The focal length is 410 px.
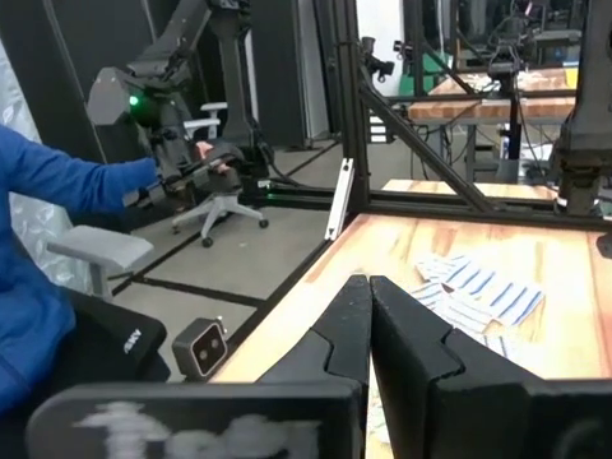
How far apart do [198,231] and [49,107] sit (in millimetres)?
1150

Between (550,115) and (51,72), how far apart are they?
93.84 inches

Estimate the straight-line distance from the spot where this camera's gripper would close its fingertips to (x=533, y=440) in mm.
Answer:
73

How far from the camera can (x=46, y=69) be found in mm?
2201

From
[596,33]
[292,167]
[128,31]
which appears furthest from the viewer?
[292,167]

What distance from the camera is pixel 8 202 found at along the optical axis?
757 millimetres

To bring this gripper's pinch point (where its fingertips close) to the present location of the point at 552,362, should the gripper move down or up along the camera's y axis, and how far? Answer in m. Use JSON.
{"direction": "down", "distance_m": 0.114}

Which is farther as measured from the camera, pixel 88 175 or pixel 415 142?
pixel 88 175

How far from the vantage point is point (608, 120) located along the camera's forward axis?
0.521 meters

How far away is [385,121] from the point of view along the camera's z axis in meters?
0.700

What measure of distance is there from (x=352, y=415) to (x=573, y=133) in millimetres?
642

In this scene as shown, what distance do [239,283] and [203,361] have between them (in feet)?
6.126

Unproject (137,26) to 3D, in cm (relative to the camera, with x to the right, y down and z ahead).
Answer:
(-107.4, -130.0, 270.0)

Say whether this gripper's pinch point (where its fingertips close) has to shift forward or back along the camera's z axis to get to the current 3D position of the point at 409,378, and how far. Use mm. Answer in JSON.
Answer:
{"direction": "back", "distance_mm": 40}

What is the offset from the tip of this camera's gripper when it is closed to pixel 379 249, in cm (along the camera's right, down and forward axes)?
(9.7, 1.3, 53.7)

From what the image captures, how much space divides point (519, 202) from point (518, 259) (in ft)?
0.547

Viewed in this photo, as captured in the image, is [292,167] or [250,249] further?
[292,167]

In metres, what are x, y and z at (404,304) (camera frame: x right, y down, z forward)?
(0.021, 0.015, 0.085)

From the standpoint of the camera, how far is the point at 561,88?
151.9 cm

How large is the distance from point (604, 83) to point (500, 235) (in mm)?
249

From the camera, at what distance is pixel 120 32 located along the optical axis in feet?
8.498

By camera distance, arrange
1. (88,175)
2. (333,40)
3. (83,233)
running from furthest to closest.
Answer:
(83,233) > (88,175) > (333,40)

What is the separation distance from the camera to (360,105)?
0.695 m

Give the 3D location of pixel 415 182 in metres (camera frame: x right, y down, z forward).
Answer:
(0.236, -0.101, 0.881)

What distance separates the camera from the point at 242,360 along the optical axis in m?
0.467

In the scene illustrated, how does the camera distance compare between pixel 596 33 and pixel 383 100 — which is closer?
pixel 596 33

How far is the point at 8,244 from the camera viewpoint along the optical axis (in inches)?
29.67
